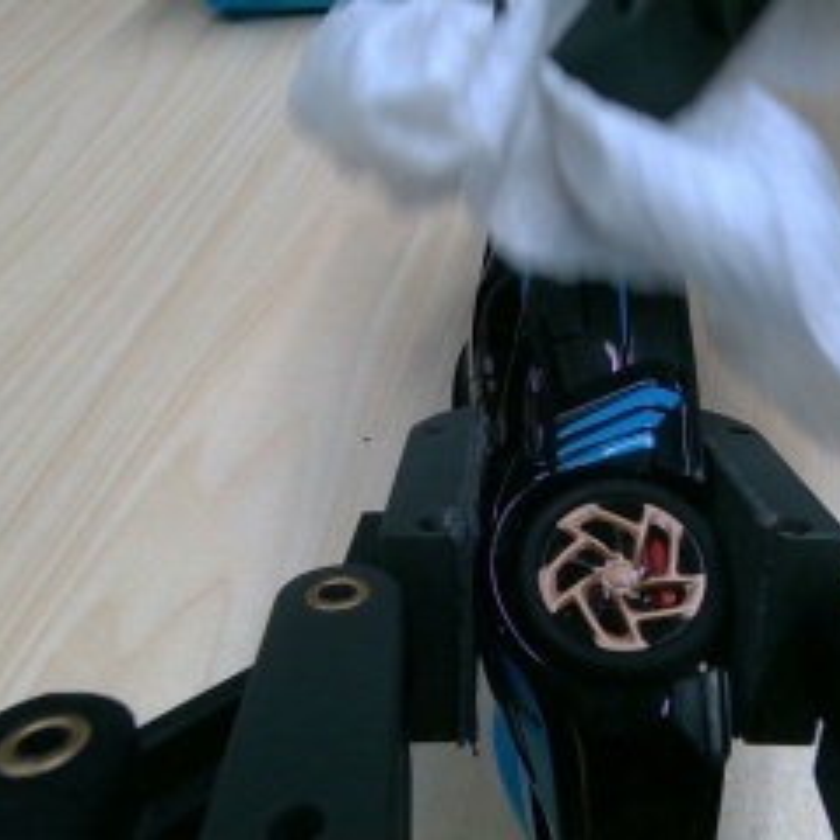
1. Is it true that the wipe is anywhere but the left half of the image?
Yes.
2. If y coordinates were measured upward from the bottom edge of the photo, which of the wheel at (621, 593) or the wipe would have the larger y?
The wipe.
